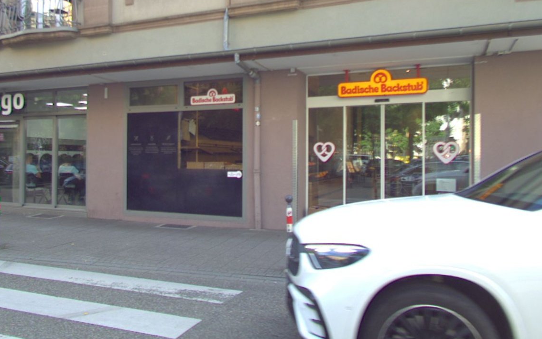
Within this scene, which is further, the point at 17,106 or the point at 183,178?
the point at 17,106

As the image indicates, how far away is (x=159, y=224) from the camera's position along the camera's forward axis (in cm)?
973

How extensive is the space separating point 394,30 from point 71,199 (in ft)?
27.7

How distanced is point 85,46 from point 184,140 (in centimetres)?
339

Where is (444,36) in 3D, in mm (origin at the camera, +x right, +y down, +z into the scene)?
(2416, -1831, 7072)

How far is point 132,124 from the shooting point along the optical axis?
10.00 meters

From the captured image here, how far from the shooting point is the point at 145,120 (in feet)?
32.3

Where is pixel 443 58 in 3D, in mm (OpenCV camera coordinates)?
(2890, -1843, 8538)

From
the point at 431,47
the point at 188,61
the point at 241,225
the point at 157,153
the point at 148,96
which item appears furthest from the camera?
the point at 148,96

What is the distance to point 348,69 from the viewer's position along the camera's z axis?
9075 millimetres

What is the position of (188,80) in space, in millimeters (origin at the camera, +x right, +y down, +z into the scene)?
(-1680, -1760, 9486)

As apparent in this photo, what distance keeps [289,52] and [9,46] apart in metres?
7.69

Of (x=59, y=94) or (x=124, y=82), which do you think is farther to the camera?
(x=59, y=94)

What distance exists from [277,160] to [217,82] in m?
1.86

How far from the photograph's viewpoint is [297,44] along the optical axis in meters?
7.57

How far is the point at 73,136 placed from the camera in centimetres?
1573

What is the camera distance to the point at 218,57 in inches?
321

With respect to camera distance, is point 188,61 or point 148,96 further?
point 148,96

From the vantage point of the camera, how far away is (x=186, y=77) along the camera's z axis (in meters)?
9.52

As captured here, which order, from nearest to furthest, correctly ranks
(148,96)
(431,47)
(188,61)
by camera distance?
(431,47) → (188,61) → (148,96)

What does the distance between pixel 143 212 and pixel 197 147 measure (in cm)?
176

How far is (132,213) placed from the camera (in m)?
9.96

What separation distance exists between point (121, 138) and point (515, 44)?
24.1 ft
